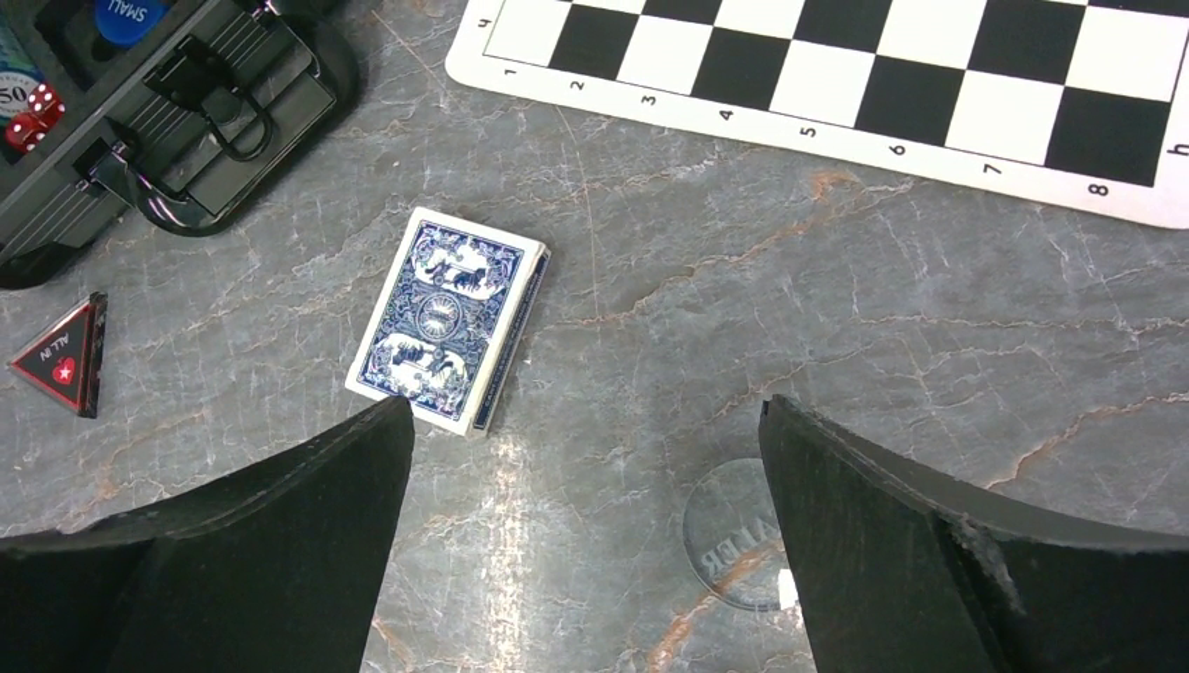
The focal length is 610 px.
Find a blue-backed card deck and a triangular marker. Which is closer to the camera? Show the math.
Blue-backed card deck: pixel (449, 320), depth ≈ 26.6 cm
Triangular marker: pixel (59, 358), depth ≈ 32.7 cm
Compare the depths: 26.6 < 32.7
Answer: blue-backed card deck
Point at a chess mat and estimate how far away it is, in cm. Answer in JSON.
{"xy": [827, 70], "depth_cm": 26.8}
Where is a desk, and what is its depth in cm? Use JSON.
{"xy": [785, 281], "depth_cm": 25.5}
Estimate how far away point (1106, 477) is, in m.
0.217
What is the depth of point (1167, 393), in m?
0.218
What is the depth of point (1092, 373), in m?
0.224
